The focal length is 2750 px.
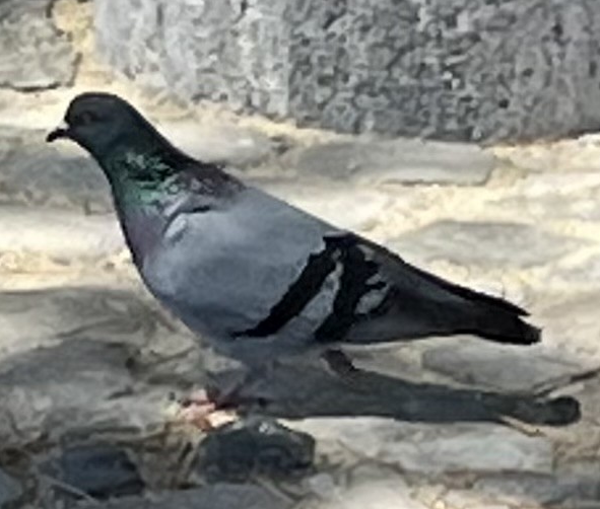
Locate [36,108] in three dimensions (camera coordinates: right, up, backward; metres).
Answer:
(-0.50, 0.28, -5.21)

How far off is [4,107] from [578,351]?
152 centimetres

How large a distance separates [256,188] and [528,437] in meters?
0.76

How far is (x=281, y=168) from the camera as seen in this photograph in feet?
16.2

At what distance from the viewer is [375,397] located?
400cm

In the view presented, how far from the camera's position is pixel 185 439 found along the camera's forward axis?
151 inches

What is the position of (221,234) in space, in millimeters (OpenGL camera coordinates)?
(-107, 27, -3772)

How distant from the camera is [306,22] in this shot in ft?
16.7

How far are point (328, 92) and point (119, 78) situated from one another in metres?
0.50

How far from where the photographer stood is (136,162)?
3.89 m

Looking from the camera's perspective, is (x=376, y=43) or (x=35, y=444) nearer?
(x=35, y=444)

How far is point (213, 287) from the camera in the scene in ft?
12.3

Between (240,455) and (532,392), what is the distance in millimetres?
476

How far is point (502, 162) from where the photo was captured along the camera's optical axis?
500 centimetres

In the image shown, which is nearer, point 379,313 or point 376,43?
point 379,313

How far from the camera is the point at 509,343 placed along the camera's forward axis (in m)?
3.83

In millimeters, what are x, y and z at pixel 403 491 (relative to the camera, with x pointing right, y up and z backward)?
(140, -320, -3708)

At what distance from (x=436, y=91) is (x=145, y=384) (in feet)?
4.14

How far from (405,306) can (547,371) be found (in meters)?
0.40

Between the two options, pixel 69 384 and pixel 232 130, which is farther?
pixel 232 130

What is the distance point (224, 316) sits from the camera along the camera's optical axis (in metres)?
3.74
